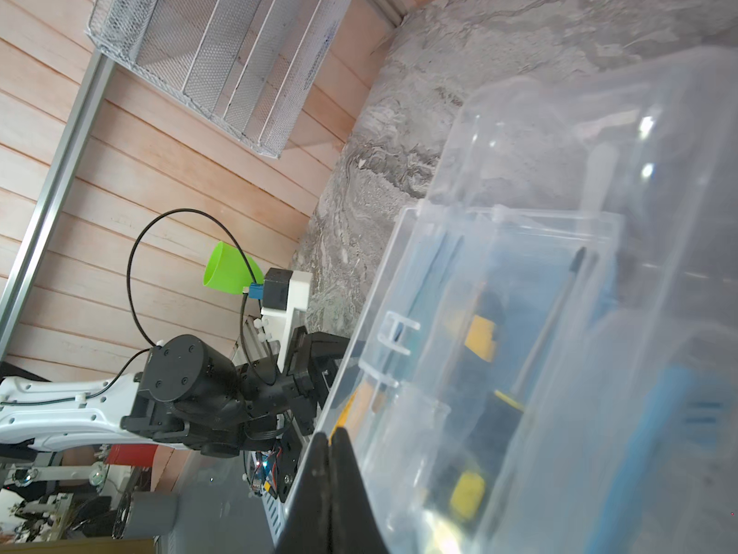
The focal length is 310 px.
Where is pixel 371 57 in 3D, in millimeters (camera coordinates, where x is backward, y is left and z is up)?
(-704, -1, 471)

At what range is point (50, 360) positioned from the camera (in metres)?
0.54

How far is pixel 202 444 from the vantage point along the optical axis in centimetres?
39.1

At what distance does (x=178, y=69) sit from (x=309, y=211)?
36.9 cm

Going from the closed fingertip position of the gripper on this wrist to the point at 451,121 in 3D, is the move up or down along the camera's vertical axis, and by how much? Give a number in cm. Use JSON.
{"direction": "up", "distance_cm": 25.2}

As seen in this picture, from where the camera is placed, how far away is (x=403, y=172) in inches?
19.22

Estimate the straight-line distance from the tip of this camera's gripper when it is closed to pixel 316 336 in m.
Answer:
0.23

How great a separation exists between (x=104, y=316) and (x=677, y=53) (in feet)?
2.88

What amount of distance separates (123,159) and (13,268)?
0.828ft

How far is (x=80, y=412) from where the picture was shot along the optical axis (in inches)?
11.74

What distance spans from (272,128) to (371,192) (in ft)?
0.67

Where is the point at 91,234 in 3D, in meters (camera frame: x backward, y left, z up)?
(-0.516, 0.527, 0.075)

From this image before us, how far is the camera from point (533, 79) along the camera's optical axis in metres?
0.37

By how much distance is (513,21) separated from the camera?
1.394 feet

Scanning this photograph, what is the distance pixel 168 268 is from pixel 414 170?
533 mm

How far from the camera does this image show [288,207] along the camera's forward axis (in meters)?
0.72

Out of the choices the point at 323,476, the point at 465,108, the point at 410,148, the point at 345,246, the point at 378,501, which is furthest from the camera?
the point at 345,246

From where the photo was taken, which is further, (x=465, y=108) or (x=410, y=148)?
(x=410, y=148)

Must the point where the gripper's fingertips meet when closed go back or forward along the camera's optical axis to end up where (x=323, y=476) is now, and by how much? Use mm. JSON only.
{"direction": "back", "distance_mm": 21}

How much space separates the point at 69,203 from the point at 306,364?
1.828ft

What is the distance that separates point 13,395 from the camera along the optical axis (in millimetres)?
301

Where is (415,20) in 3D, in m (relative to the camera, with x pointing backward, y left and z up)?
(-0.614, -0.087, 0.470)

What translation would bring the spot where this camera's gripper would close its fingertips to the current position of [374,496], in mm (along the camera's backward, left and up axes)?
(-191, -18, -136)

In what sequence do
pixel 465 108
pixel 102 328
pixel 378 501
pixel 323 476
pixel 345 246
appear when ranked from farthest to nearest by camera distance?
1. pixel 102 328
2. pixel 345 246
3. pixel 465 108
4. pixel 378 501
5. pixel 323 476

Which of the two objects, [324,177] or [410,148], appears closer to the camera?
[410,148]

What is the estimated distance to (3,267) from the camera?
457 mm

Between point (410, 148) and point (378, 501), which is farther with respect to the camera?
point (410, 148)
